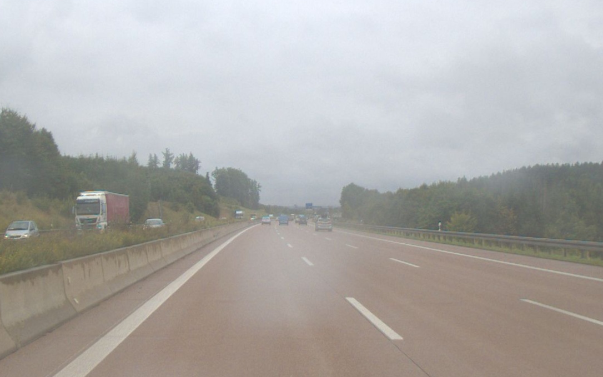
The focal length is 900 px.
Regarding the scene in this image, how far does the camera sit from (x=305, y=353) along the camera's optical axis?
33.0 feet

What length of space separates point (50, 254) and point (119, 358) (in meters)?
4.51

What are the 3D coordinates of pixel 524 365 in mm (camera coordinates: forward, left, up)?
(9577, -2370, -1798)

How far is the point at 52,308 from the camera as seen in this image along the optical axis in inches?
486

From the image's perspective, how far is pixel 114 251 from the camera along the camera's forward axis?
18792mm

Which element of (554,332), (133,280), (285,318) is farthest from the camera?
(133,280)

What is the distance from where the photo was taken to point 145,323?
1283 cm

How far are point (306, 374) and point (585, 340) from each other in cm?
470

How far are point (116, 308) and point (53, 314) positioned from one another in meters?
2.55

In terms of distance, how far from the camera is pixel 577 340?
38.4 feet

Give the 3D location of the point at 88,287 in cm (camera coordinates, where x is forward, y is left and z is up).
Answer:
(1513, 364, -161)

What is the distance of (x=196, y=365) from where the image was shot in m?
9.23

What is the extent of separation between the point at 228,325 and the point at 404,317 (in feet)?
9.69

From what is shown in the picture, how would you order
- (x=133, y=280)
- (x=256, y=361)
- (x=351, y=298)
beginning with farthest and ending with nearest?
1. (x=133, y=280)
2. (x=351, y=298)
3. (x=256, y=361)

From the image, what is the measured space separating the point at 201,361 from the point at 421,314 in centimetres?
588

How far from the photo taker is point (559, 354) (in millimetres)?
10405

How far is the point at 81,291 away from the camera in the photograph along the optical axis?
567 inches

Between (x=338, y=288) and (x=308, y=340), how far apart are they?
8.24 meters

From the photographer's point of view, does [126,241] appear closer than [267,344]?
No

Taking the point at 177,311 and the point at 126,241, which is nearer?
the point at 177,311

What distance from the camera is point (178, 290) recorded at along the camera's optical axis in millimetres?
18488

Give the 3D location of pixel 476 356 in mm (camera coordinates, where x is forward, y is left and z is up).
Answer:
(10073, -1955, -1801)
